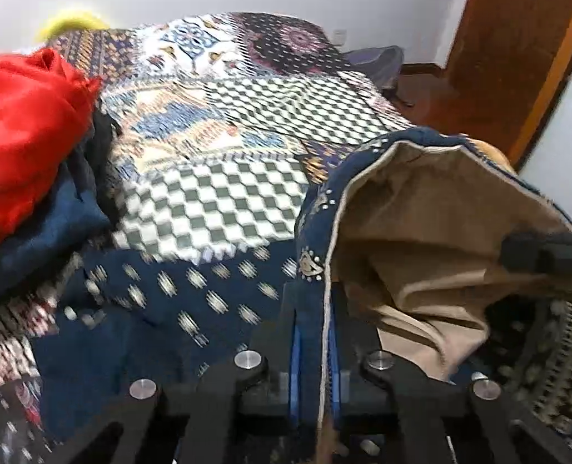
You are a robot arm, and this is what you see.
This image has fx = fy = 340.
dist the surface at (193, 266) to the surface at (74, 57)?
50.4 cm.
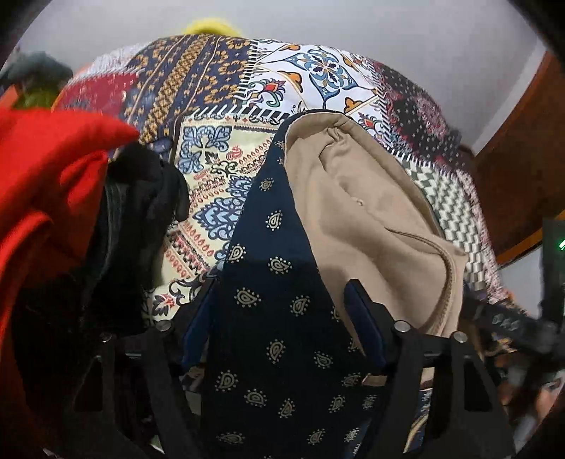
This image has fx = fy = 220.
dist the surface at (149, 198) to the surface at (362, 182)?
17.6 cm.
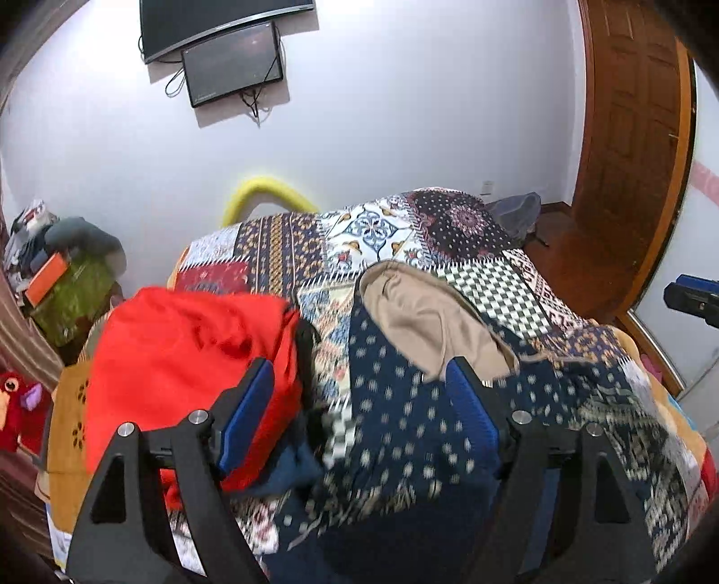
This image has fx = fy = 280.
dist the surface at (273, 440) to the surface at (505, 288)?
46.9 cm.
